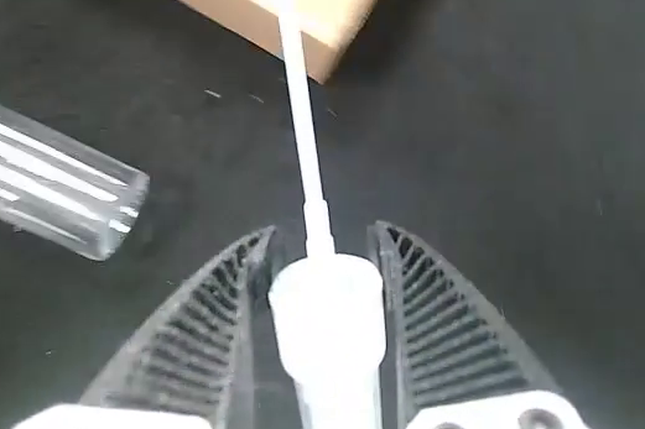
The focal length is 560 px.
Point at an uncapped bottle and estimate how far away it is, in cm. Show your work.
Position in the image: (42, 184)
Edges: (16, 225), (60, 133)
Size in pixels = √((60 − 16)² + (225 − 133)²) = 102 px
Actual size ≈ 4.3 cm
Depth = focal length × actual size / size in pixels = 560 × 4.3 / 102 = 23.6 cm
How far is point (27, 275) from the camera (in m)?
0.25
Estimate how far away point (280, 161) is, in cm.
27.4
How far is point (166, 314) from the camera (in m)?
0.10
